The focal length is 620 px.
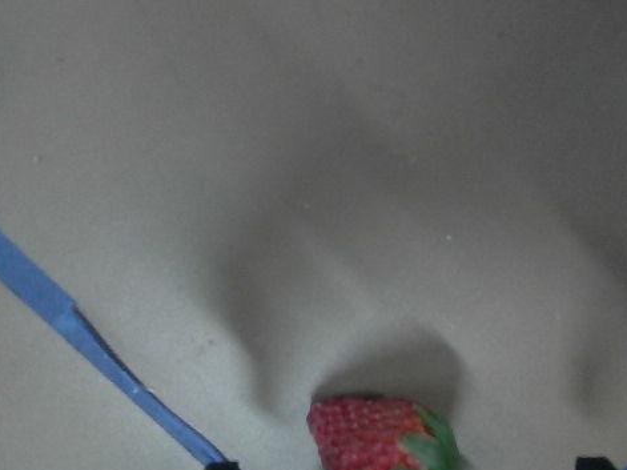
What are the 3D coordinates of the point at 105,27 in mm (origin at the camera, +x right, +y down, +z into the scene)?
(-46, -46, 141)

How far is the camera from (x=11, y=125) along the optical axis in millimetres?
149

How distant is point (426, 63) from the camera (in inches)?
5.42

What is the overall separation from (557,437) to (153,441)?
10.9 centimetres

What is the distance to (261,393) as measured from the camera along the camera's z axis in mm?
163

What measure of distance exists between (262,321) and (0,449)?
83 mm

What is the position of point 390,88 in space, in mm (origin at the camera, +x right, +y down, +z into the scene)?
(17, -33, 140)

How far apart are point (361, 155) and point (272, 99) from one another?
24 mm

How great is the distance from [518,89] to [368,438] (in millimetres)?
88

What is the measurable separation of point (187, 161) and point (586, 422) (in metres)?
0.122

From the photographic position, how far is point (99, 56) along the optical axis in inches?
5.63

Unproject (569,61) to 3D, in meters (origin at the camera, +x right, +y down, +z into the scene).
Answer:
(0.057, -0.038, 0.135)

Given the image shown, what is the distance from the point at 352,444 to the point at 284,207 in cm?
5.9

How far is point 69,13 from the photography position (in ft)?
0.463

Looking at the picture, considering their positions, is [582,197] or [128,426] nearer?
[582,197]

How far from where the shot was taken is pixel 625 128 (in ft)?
0.451

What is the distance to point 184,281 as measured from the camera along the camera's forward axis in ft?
0.511

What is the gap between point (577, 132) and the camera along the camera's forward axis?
0.139 m

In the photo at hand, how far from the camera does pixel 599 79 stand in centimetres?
13.5

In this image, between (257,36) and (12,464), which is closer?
(257,36)

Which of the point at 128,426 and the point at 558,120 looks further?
the point at 128,426
